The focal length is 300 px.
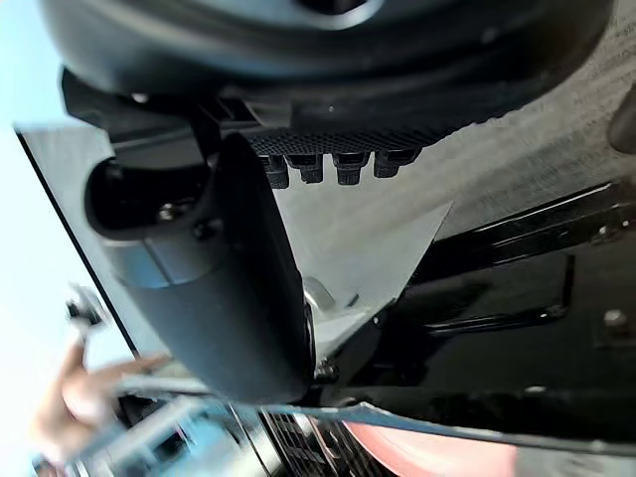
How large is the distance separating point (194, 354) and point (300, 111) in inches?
2.26

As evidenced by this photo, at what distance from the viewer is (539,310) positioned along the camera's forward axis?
9.6 cm

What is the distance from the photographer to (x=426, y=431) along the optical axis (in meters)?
0.080

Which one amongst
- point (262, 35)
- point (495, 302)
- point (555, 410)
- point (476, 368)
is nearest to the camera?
point (262, 35)

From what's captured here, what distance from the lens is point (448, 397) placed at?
0.079 metres

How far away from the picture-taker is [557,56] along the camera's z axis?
5.4 cm

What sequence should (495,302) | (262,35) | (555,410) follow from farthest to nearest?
(495,302) → (555,410) → (262,35)

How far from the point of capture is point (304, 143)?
0.078 m

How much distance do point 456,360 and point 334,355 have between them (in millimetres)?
42

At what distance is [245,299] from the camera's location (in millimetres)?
62

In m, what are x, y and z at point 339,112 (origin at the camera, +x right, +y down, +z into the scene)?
(0.003, -0.027, 0.062)

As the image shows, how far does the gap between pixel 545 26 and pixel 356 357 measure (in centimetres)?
9.9

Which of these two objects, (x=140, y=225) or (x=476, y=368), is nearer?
(x=140, y=225)

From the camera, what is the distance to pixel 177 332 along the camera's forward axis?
62 millimetres

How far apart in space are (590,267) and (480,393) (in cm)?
6.8

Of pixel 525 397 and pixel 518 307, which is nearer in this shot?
pixel 525 397

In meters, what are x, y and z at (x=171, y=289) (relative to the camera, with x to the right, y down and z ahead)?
(-0.028, 0.009, 0.055)

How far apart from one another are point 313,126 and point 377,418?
0.080 metres

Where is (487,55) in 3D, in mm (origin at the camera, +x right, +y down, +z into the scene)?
(27, -31, 49)

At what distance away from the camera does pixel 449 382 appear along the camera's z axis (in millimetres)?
83

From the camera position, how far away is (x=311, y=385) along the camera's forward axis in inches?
3.70
